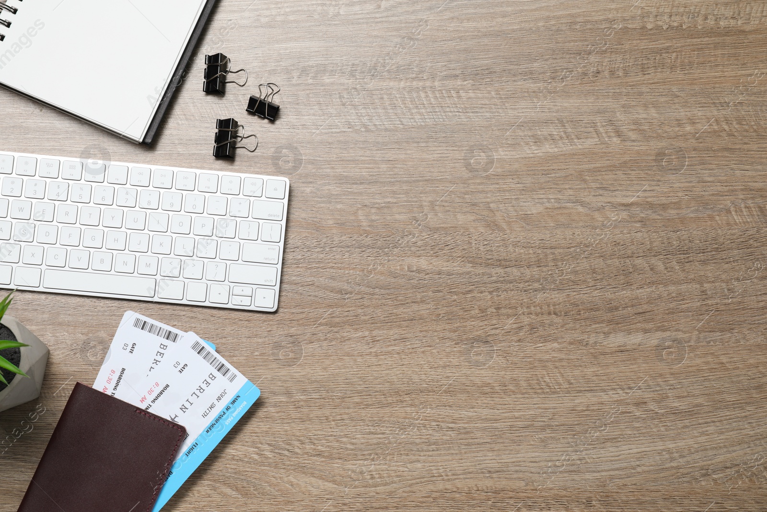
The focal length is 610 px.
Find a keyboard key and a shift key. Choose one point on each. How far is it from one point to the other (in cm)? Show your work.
Keyboard key: pixel (99, 283), depth ≈ 50.9 cm
Shift key: pixel (252, 274), depth ≈ 51.7 cm
Difference across the image ≈ 12.6 cm
Depth difference = 51.7 − 50.9 = 0.8 cm
Total distance = √(difference across the image² + depth difference²) = √(12.6² + 0.8²) = 12.6 cm
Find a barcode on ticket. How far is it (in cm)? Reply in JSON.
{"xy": [156, 330], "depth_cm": 50.6}
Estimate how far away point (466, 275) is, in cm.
53.0
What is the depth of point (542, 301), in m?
0.53
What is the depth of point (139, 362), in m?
0.50
